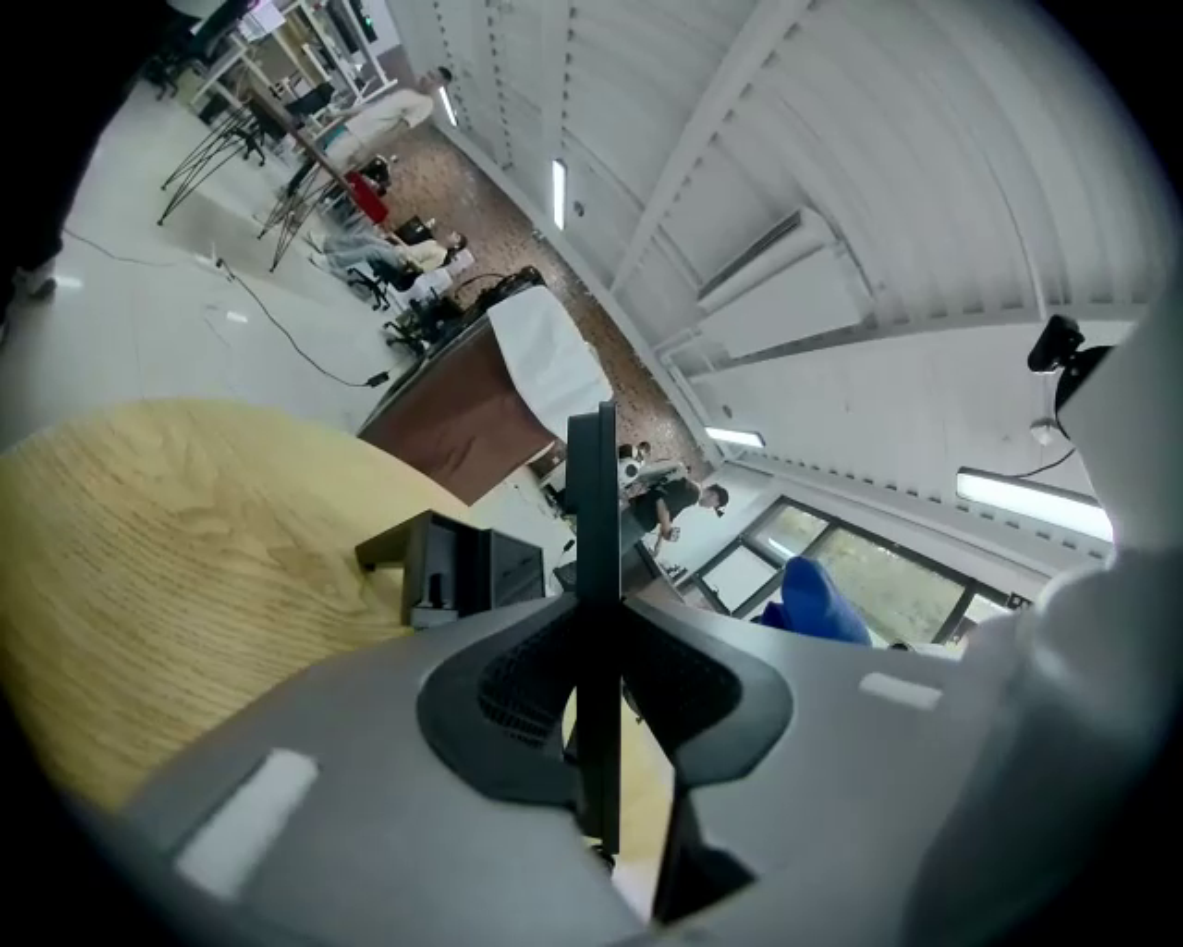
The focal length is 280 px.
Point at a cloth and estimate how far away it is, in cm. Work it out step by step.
Location: (557, 372)
Opposite edges: (514, 382), (582, 338)
Size in pixels = √((582 − 514)² + (382 − 338)²) = 81 px
Actual size ≈ 22.4 cm
Depth = focal length × actual size / size in pixels = 280 × 22.4 / 81 = 77.4 cm
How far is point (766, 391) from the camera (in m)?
2.90
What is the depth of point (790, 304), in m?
1.55
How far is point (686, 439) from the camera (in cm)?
474.9
